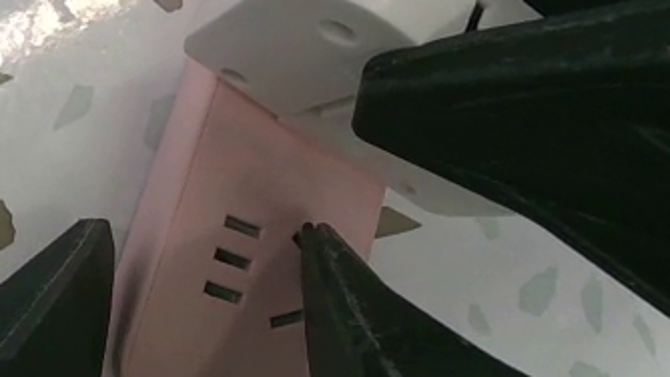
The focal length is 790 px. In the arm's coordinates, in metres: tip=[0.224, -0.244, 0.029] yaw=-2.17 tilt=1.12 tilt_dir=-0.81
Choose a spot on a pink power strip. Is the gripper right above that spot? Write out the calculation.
Pink power strip: at (205, 351)
Going straight down, the gripper lands at: (204, 237)
Offset right in the picture ≈ -0.002 m
Offset up in the picture ≈ -0.021 m
Picture right, in the arm's axes = (cos(yaw), sin(yaw)) = (cos(-2.17), sin(-2.17)) = (-0.564, -0.826)
Picture up, in the arm's axes = (-sin(yaw), cos(yaw)) = (0.826, -0.564)
Move = offset right × picture right + offset up × picture up = -0.002 × (-0.564, -0.826) + (-0.021) × (0.826, -0.564) = (-0.016, 0.013) m
Target = tip + move = (0.224, -0.244) + (-0.016, 0.013) = (0.208, -0.231) m
Distance to move = √((-0.016)² + 0.013²) = 0.021 m
Lined up (within 0.02 m)? 0.021 ≥ 0.02, so no
